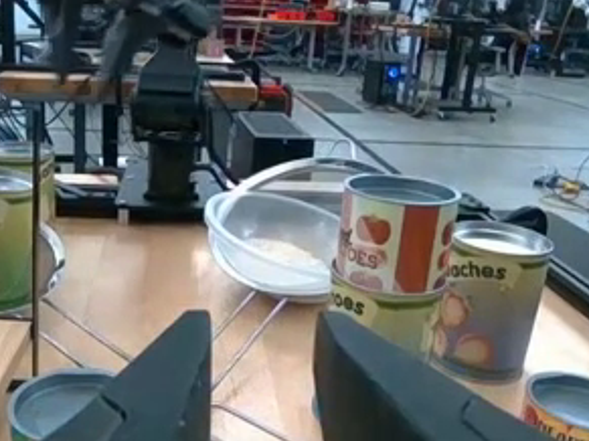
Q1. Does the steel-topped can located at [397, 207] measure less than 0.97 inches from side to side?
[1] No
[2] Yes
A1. 1

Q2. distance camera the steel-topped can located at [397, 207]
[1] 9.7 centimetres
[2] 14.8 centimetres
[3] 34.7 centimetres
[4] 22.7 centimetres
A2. 3

